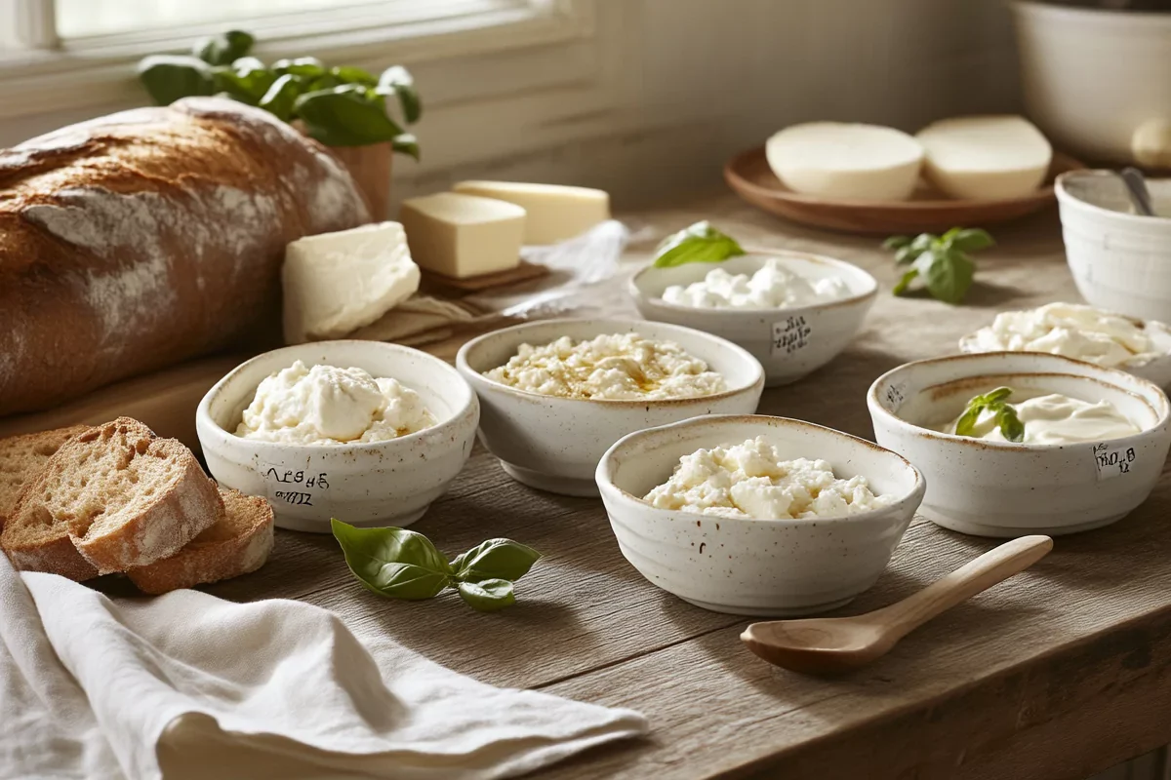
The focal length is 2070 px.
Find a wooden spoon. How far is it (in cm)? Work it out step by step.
Pixel: (885, 622)
Opposite edges: (766, 660), (1052, 547)
Size in the image = √((1052 - 766)² + (660 - 547)²) = 308 px
Physical size ≈ 12.2 cm
Depth = focal length × physical size / size in the image = 2070 × 12.2 / 308 = 82.0 cm
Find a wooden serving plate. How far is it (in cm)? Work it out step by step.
Pixel: (882, 213)
Opposite edges: (724, 177), (1050, 203)
Size in the image = √((1050 - 724)² + (203 - 177)²) = 327 px
Physical size ≈ 21.3 cm
Depth = focal length × physical size / size in the image = 2070 × 21.3 / 327 = 134.8 cm
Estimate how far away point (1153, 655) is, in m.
0.860
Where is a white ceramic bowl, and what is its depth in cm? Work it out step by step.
Pixel: (755, 544)
Opposite edges: (605, 509), (906, 529)
Size in the image = √((906 - 605)² + (529 - 509)²) = 302 px
Physical size ≈ 12.2 cm
Depth = focal length × physical size / size in the image = 2070 × 12.2 / 302 = 83.6 cm
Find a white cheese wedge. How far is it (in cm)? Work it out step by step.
Pixel: (546, 207)
Opposite edges: (452, 187), (609, 217)
Size in the image = √((609 - 452)² + (217 - 187)²) = 160 px
Physical size ≈ 10.2 cm
Depth = focal length × physical size / size in the image = 2070 × 10.2 / 160 = 132.0 cm
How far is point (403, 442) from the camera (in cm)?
90.0
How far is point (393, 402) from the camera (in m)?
0.927
